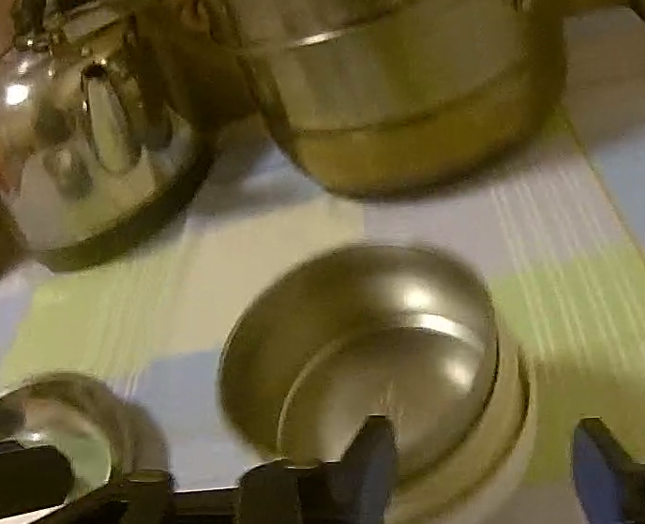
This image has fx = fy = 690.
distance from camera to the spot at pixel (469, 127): 48.3 centimetres
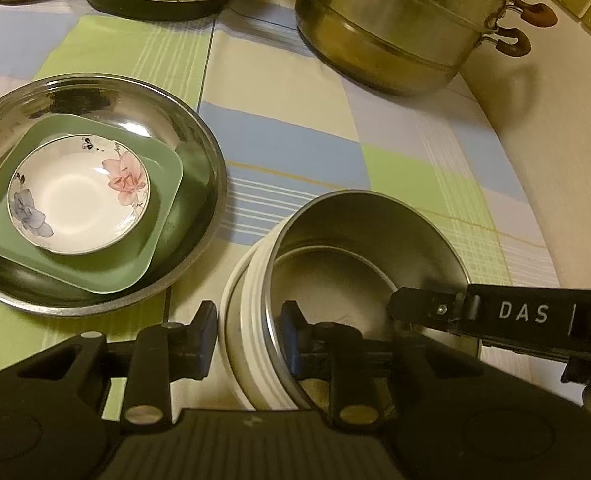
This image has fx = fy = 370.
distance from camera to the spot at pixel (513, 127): 51.2 centimetres
